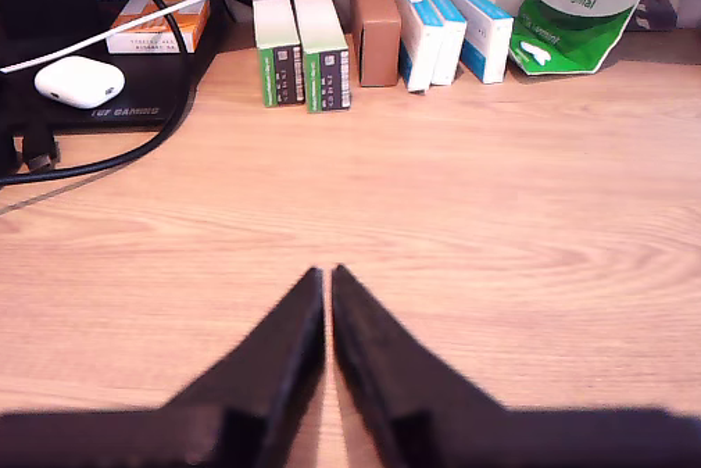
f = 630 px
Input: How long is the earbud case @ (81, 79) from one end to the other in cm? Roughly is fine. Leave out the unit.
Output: 6
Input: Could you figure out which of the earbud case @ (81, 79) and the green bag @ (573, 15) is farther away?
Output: green bag
